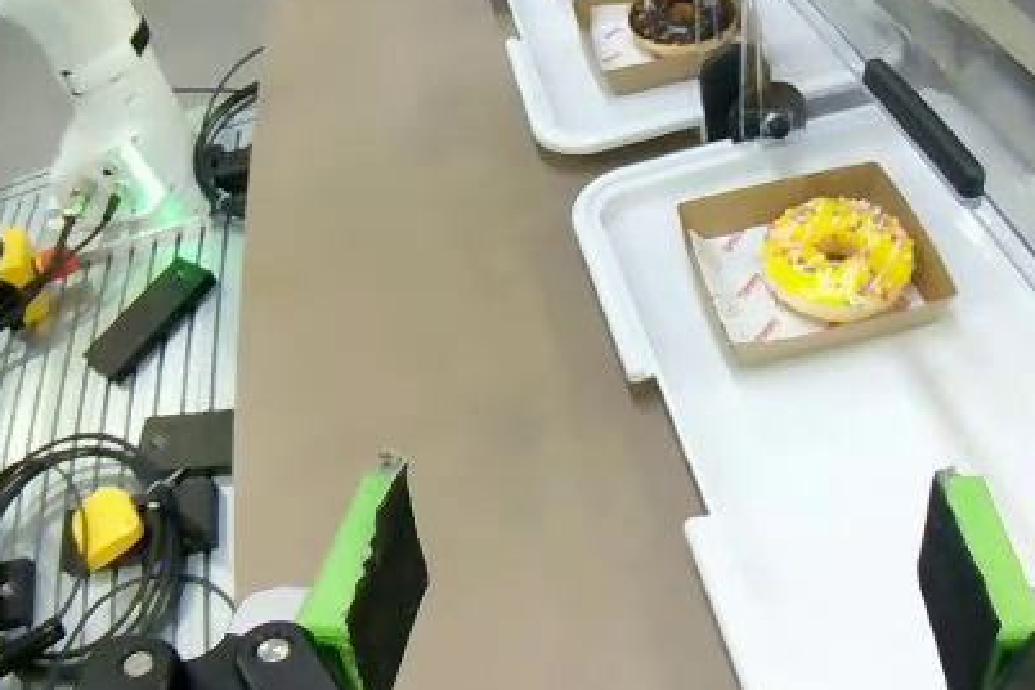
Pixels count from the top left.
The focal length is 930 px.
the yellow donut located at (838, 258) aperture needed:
9.2 cm.
